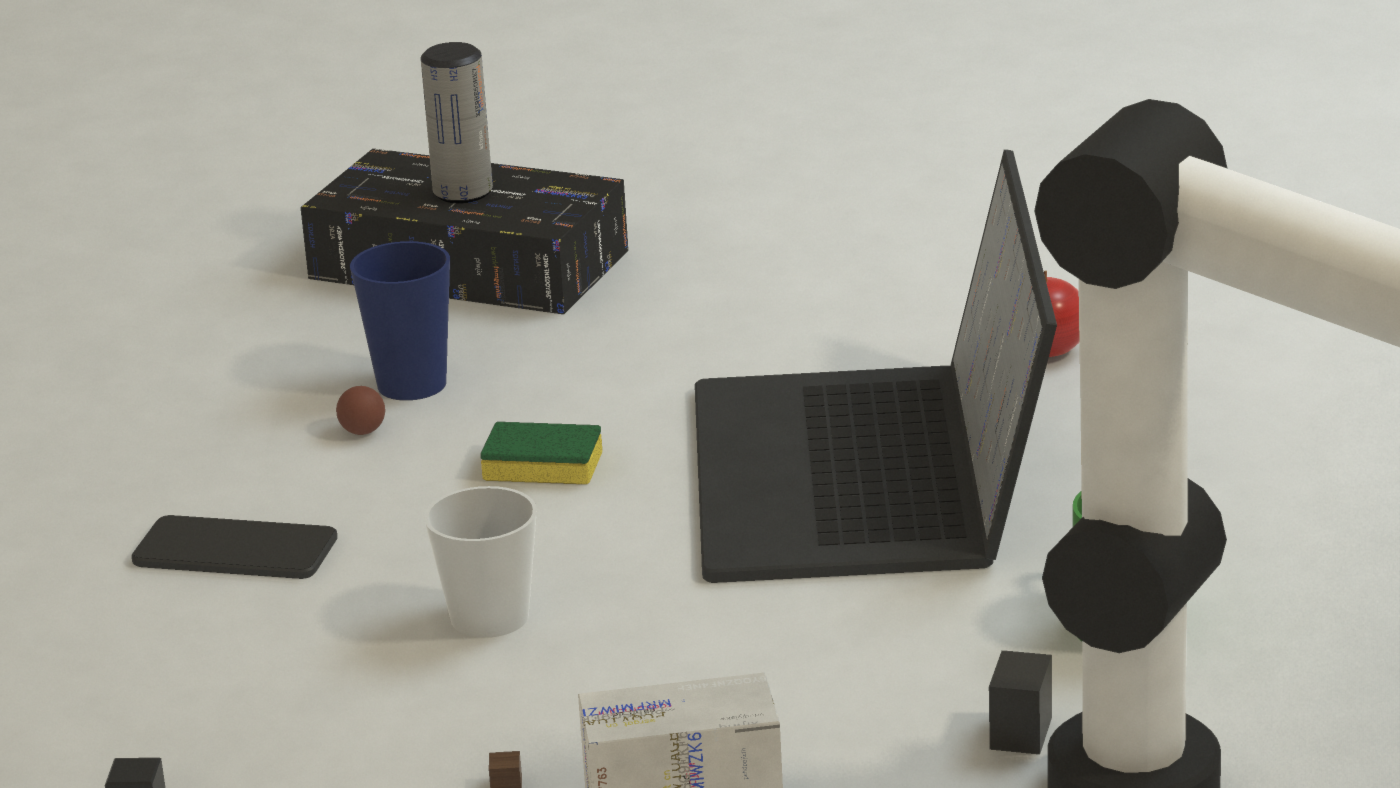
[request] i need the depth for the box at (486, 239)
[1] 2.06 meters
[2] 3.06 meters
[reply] 2
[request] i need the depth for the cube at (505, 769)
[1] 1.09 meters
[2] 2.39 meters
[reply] 2
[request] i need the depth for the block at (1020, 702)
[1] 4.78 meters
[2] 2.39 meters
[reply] 2
